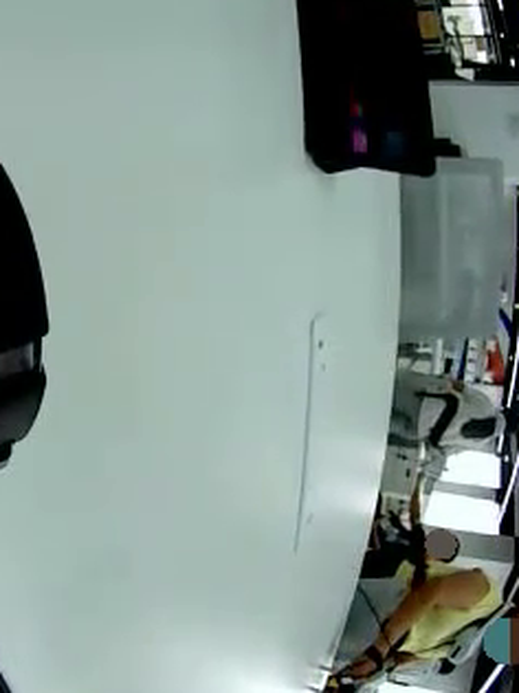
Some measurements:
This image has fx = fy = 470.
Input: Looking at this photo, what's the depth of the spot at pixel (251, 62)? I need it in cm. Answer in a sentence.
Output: The depth of the spot at pixel (251, 62) is 32.9 cm.
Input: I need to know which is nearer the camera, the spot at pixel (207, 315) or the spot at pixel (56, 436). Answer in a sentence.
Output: From the camera's viewpoint, the closer of the spot at pixel (207, 315) and the spot at pixel (56, 436) is the spot at pixel (56, 436).
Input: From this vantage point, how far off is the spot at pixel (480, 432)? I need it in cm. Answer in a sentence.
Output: The spot at pixel (480, 432) sits 255.8 cm from the camera.
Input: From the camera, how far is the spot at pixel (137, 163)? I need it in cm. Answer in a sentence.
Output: The spot at pixel (137, 163) lies at roughly 22.5 cm from the camera.
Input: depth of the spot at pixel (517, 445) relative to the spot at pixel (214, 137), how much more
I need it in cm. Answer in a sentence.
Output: How much farther the spot at pixel (517, 445) is than the spot at pixel (214, 137) from the camera: 593.5 cm.
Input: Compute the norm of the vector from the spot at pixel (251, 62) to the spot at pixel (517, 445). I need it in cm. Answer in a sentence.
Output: Between the spot at pixel (251, 62) and the spot at pixel (517, 445), the distance is 733.6 cm.
